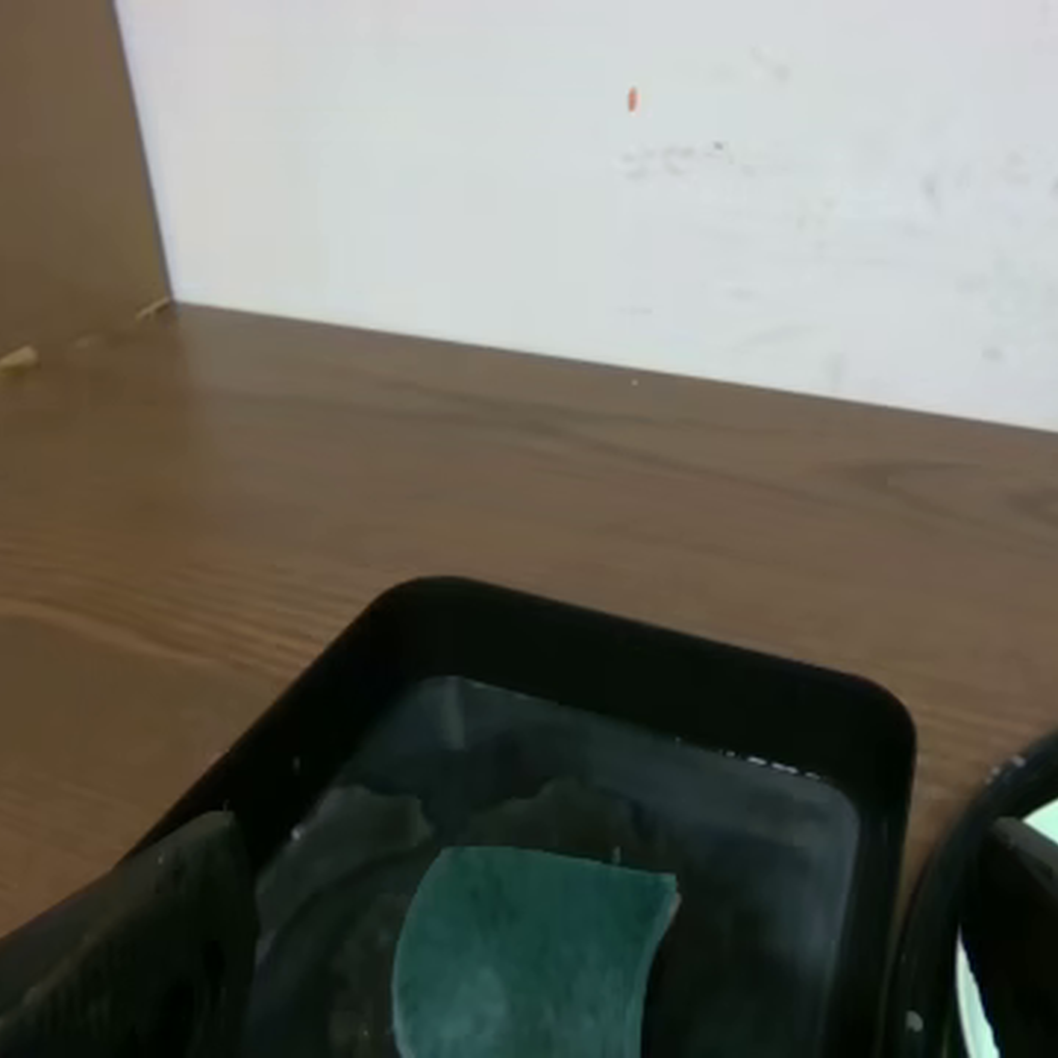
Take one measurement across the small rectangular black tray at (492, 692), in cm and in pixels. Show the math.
Real size ≈ 21.7 cm
Edge pixels: (166, 818), (906, 818)
Size in the image = 906 - 166 = 740 px
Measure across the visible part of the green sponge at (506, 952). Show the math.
Real size ≈ 6.4 cm
Edge pixels: (398, 952), (653, 952)
Size in the image = 653 - 398 = 255 px
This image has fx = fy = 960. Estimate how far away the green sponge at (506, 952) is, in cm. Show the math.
Depth = focal length × real size / size in the image = 960 × 6.4 / 255 = 24.1 cm
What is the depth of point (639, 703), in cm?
34.2
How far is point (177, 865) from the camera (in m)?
0.081
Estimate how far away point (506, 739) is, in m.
0.338
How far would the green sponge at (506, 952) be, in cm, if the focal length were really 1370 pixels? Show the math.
Depth = focal length × real size / size in the image = 1370 × 6.4 / 255 = 34.4 cm
